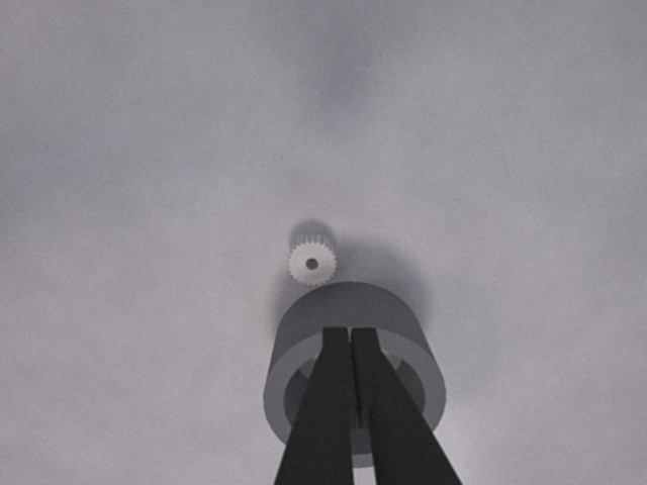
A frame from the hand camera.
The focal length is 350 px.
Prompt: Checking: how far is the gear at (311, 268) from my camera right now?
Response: 19.7 cm

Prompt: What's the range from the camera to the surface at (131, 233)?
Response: 20.3 cm

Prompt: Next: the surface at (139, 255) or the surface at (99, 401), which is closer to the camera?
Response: the surface at (139, 255)

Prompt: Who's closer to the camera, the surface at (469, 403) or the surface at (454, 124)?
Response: the surface at (454, 124)

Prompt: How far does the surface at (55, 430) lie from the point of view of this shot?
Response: 25.8 cm

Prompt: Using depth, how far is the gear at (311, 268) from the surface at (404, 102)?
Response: 10.1 cm

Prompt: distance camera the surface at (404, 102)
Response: 17.7 cm

